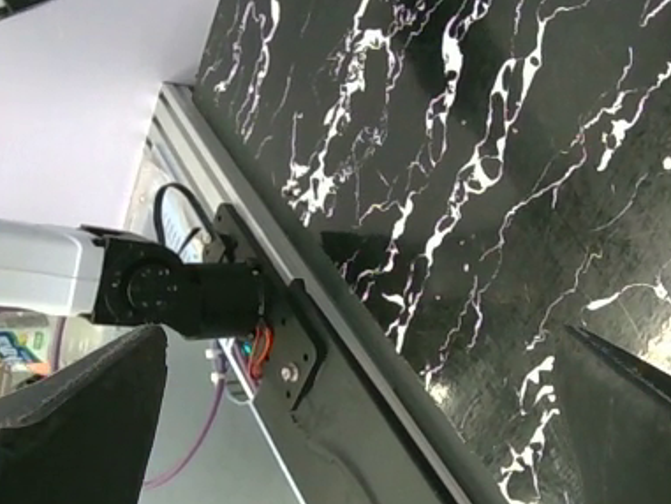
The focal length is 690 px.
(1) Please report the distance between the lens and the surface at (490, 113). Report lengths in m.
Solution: 0.388
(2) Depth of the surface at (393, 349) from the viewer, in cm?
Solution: 45.4
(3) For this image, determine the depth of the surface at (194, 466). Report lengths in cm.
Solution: 69.1
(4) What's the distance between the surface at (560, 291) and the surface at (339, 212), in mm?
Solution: 199
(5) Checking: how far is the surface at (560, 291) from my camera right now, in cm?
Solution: 34.9
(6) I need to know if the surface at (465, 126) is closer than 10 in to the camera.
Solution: No.
